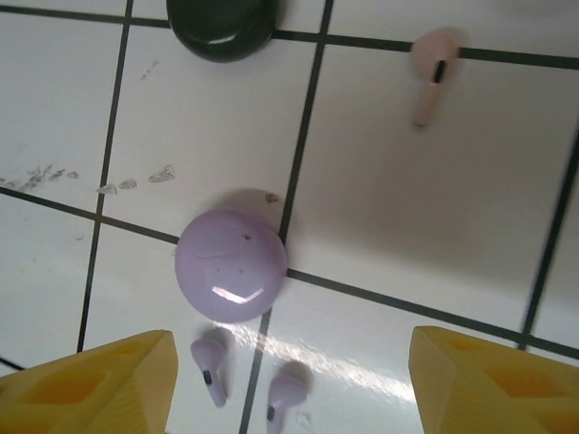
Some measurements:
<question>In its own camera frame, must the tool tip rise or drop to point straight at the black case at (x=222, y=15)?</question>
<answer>up</answer>
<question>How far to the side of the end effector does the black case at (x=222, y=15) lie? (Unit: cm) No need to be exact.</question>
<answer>left: 3</answer>
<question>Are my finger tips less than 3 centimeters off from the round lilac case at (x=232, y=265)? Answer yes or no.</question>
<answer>No</answer>
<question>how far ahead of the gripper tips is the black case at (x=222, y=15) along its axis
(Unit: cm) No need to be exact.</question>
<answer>10</answer>
